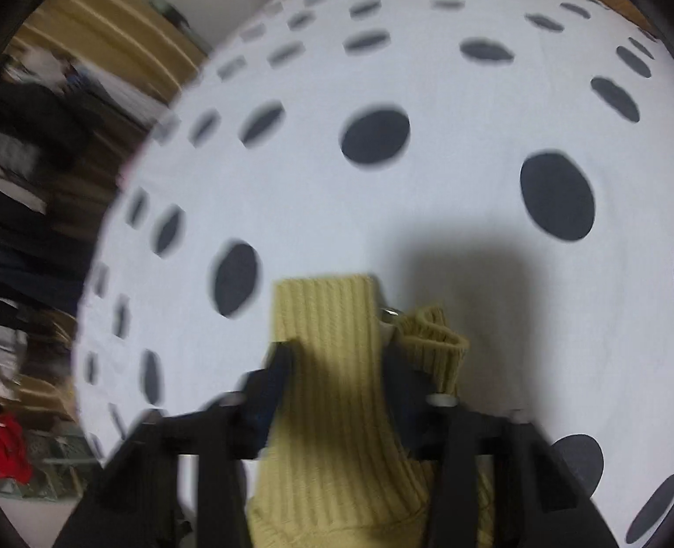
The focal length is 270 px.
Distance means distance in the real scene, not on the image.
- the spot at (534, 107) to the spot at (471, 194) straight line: 10.1 centimetres.
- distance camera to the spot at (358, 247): 15.9 centimetres.
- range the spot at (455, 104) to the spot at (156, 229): 36.1 centimetres.
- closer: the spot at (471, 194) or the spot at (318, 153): The spot at (471, 194).
